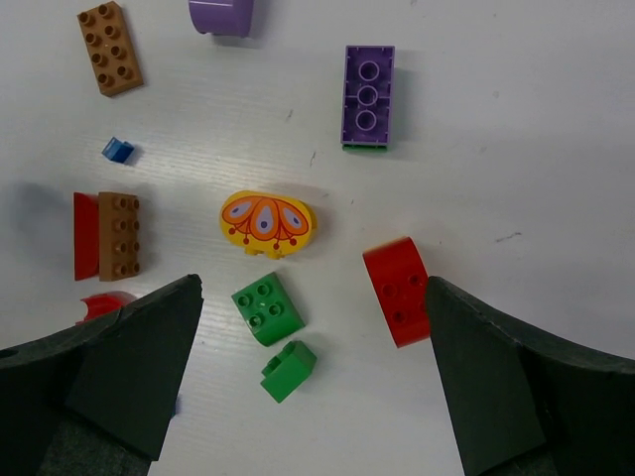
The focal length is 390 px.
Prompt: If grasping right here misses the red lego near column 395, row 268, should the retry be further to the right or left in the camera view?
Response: Right.

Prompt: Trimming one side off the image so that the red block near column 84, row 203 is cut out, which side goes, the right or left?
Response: Left.

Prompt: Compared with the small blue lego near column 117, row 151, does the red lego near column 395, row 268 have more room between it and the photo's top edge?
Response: Yes.

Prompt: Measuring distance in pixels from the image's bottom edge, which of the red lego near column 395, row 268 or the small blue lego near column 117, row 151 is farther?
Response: The small blue lego.

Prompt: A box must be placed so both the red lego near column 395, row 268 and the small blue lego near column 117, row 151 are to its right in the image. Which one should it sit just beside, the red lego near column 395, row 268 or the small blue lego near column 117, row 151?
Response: The small blue lego.

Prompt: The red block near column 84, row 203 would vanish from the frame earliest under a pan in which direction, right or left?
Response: Right.

